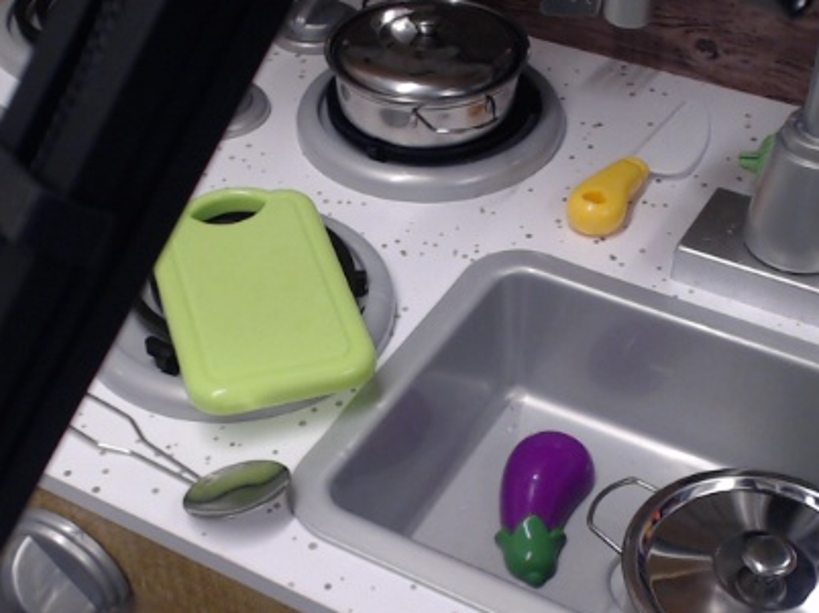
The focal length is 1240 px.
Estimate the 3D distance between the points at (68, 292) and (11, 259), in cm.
0.8
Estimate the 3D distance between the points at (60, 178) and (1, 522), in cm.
5.3
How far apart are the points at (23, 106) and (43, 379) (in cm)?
3.7
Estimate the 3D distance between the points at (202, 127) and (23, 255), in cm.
3.0
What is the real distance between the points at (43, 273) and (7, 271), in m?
0.005
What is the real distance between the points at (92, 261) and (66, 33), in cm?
3.1
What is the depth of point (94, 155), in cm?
16.0
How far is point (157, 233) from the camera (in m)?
0.174
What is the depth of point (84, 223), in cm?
16.4
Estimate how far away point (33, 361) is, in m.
0.171
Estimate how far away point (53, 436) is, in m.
0.180
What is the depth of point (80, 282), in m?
0.169
